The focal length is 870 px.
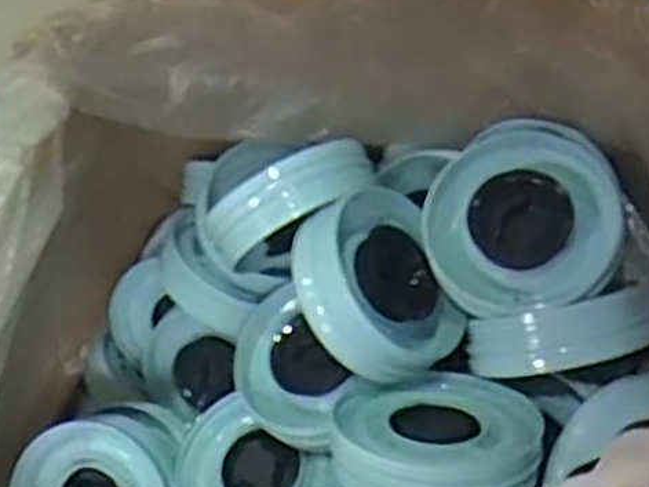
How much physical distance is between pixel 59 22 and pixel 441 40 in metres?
0.270

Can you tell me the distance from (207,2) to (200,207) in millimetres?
234

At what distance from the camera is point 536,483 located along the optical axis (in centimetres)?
52.7

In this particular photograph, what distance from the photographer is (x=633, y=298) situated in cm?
57.7

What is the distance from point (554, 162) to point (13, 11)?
1012mm

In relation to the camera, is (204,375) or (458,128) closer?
(458,128)

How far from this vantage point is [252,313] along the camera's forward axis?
728mm

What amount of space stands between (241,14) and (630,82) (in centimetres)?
26.9

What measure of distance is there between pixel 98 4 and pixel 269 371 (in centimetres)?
30.1

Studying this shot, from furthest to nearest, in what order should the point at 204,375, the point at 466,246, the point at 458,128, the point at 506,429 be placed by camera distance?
the point at 204,375, the point at 458,128, the point at 466,246, the point at 506,429

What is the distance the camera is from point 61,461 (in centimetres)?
68.7

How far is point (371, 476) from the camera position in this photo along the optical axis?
521mm

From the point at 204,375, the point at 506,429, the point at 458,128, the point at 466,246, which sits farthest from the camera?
the point at 204,375

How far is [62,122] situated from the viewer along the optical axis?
567mm

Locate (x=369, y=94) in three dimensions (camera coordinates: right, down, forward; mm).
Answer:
(37, -121, 704)

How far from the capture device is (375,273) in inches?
24.84

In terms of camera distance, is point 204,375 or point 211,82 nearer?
point 211,82

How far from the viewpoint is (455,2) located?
1.983ft

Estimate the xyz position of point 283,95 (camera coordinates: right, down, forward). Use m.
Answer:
(-0.032, -0.113, 0.664)

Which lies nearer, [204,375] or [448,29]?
[448,29]

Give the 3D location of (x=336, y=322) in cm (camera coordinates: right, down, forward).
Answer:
(0.8, 5.3, 58.3)

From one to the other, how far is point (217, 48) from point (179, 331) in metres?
0.276

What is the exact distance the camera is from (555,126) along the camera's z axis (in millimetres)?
660
